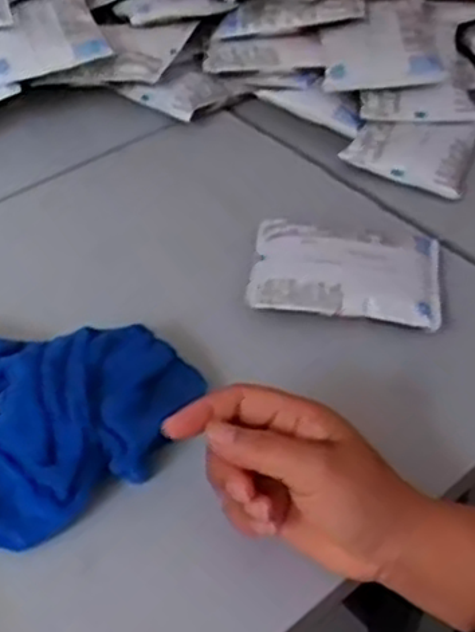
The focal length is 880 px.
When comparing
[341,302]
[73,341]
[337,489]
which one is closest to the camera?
[337,489]

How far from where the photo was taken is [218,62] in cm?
78.7

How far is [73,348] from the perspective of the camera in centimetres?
51.6

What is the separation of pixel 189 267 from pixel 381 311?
189 mm

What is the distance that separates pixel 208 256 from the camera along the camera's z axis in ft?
2.321

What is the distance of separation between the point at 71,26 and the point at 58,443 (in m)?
0.424

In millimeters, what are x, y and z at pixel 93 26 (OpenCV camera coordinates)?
(-122, -245, 751)

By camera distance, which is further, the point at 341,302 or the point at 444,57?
the point at 444,57

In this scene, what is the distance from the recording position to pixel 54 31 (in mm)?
748

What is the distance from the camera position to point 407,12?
78.6cm

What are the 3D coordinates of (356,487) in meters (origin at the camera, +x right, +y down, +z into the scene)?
(0.057, 0.082, 0.416)

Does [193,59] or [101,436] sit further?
[193,59]

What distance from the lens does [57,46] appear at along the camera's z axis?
2.415ft

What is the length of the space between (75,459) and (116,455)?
0.071ft

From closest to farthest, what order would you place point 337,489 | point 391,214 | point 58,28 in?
point 337,489 < point 391,214 < point 58,28

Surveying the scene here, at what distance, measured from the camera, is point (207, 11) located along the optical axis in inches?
30.94

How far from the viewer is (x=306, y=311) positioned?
57.8cm

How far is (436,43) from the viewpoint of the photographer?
30.87 inches

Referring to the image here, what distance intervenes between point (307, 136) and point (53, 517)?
0.415 meters

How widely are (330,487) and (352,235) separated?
268 millimetres

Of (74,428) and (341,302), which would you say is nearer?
(74,428)

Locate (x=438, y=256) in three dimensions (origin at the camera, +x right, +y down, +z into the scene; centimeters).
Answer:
(14.4, -4.2, 62.9)

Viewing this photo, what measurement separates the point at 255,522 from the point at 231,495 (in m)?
0.018
